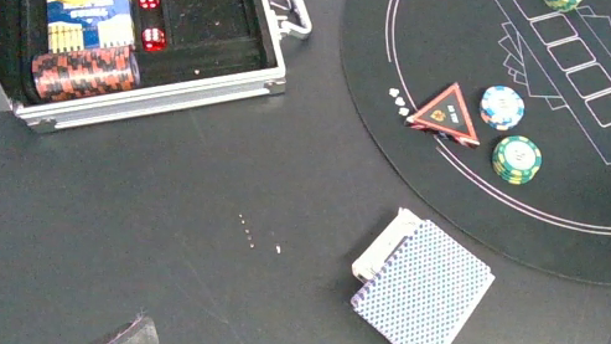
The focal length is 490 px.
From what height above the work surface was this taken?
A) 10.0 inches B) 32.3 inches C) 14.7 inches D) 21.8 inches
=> C) 14.7 inches
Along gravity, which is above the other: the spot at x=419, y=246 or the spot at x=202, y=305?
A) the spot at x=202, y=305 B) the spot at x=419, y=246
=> B) the spot at x=419, y=246
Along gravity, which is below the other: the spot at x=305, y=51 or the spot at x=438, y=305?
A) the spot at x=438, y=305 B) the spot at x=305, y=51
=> B) the spot at x=305, y=51
